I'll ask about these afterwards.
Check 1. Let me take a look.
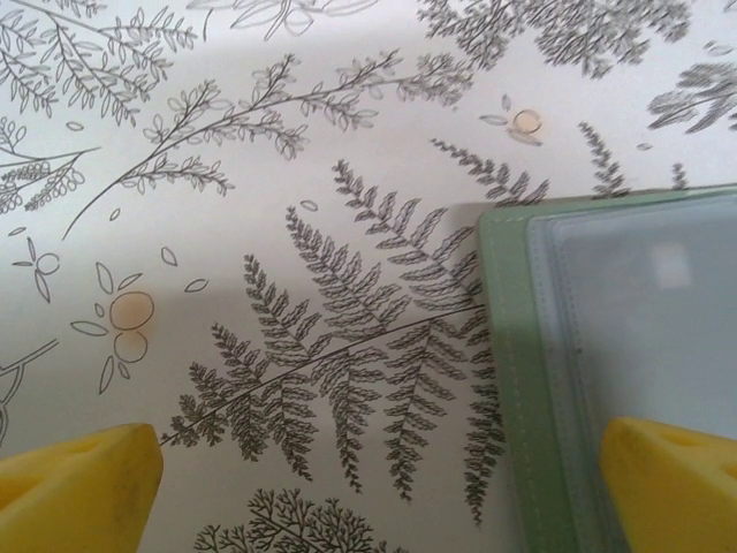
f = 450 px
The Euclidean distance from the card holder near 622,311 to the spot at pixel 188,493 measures 12.0 cm.
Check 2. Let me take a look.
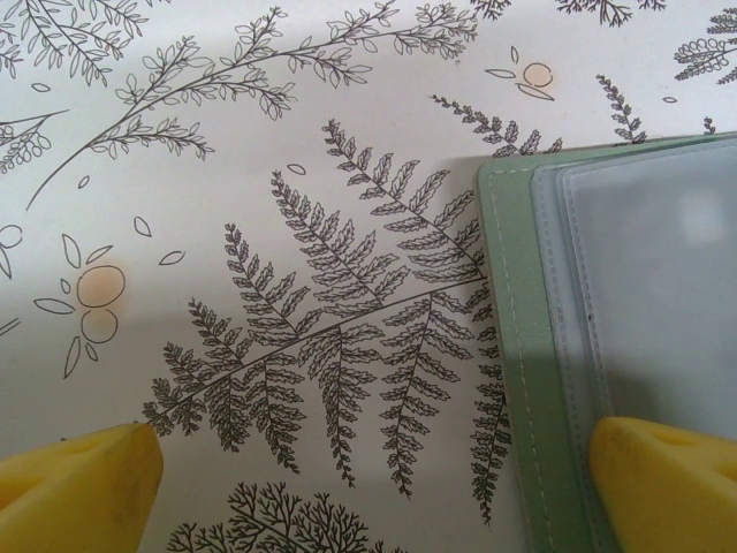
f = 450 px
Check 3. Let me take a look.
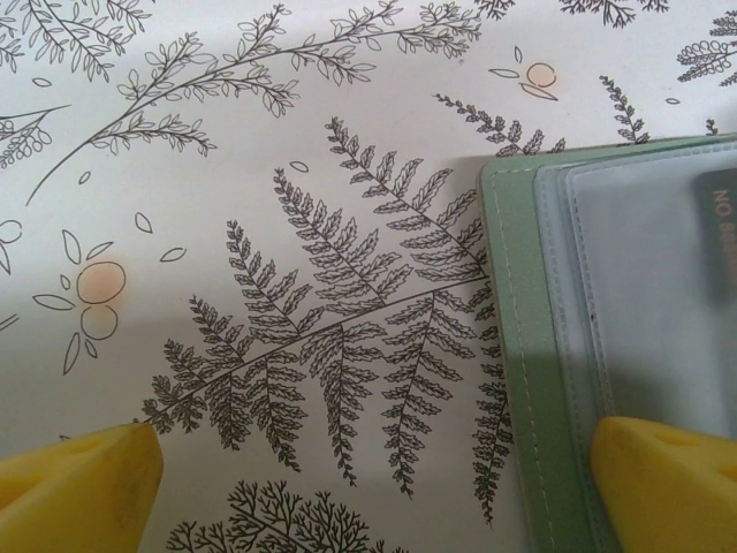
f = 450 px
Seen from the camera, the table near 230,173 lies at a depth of 11.7 cm.
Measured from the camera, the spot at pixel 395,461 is 10.0 cm away.
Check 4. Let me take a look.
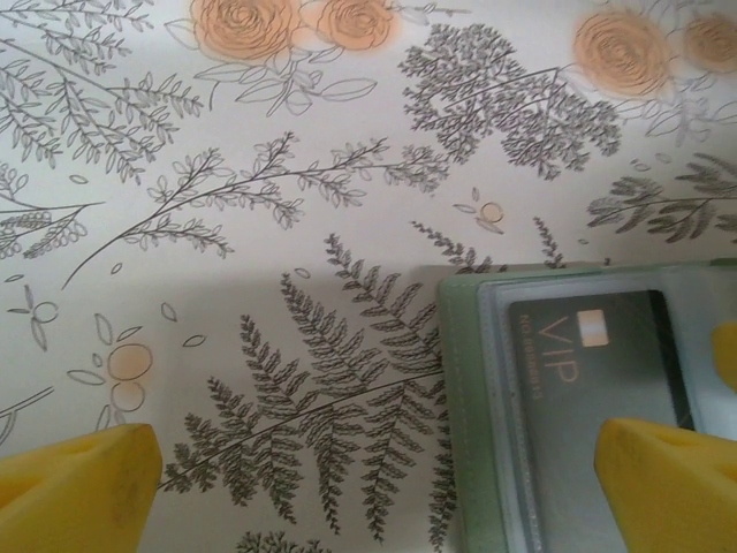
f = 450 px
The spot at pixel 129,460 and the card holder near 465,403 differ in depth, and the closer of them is the spot at pixel 129,460.
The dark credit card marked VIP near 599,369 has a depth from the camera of 13.5 cm.
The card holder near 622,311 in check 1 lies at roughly 11.1 cm from the camera.
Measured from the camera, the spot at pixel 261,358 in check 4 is 13.8 cm away.
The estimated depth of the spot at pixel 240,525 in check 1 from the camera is 11.3 cm.
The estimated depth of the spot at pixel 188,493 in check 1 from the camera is 11.5 cm.
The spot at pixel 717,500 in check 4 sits 6.3 cm from the camera.
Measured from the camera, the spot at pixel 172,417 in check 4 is 13.1 cm away.
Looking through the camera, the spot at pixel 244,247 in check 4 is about 14.5 cm away.
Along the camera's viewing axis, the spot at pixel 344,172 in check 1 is 13.1 cm out.
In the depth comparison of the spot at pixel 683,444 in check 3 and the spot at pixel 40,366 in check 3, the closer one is the spot at pixel 683,444 in check 3.
